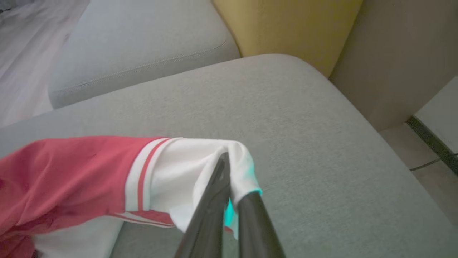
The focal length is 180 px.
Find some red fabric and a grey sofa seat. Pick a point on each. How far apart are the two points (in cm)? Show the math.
Red fabric: pixel (64, 174), depth ≈ 12.7 cm
Grey sofa seat: pixel (140, 40), depth ≈ 48.1 cm
Difference across the image ≈ 33.1 cm
Depth difference = 48.1 - 12.7 = 35.4 cm
Straight-line distance = √(difference across the image² + depth difference²) = √(33.1² + 35.4²) = 48.5 cm
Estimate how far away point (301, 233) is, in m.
0.181
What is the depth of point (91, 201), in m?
0.123
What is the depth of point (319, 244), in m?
0.175
